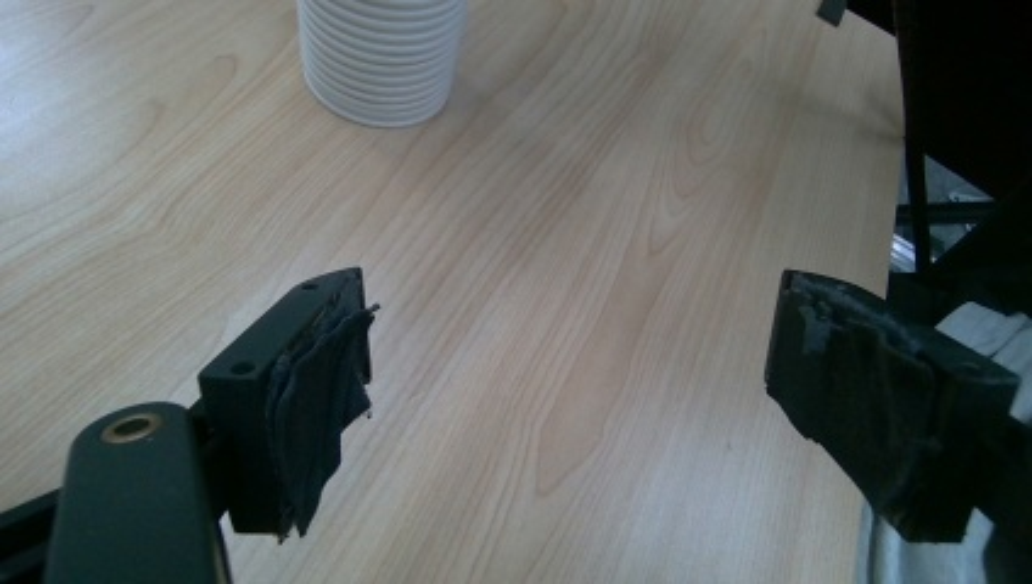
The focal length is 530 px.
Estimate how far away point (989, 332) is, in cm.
29.2
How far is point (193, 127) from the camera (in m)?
0.228
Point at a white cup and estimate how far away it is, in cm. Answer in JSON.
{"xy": [378, 42], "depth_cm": 21.4}
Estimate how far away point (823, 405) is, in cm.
7.3
